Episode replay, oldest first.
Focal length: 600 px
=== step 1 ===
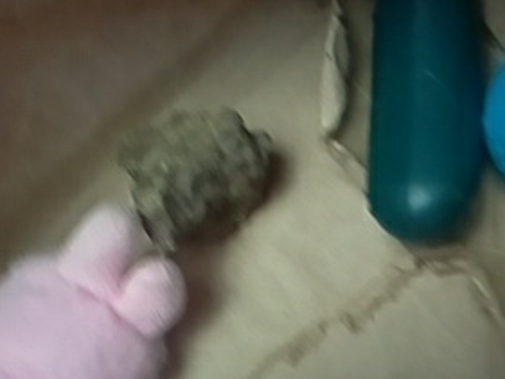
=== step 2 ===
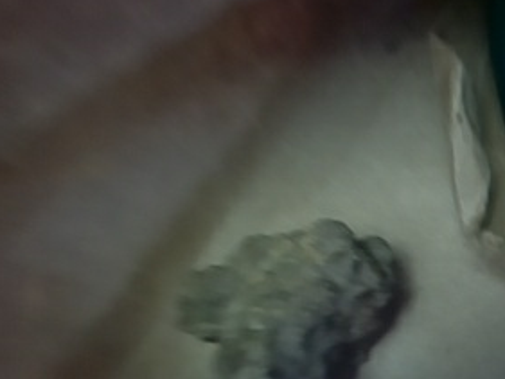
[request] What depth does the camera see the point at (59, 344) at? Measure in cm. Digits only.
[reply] 11.9
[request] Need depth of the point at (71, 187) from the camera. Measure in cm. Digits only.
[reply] 11.3
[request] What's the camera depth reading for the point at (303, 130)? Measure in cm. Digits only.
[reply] 12.8
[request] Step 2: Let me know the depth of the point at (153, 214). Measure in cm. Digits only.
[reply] 12.3
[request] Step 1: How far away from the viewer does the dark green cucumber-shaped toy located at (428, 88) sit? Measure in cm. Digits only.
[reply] 13.3
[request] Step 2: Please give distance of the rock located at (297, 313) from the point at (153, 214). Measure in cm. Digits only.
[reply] 4.4
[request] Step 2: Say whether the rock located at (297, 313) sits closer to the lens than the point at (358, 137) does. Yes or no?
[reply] yes
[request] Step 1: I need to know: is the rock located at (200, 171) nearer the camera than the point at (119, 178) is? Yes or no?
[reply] yes
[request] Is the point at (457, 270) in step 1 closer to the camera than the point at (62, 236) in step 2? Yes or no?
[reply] no
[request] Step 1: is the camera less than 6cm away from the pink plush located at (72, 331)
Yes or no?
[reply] no
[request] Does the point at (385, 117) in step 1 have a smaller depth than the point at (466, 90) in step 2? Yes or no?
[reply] no
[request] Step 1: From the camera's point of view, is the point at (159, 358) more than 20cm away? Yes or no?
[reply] no
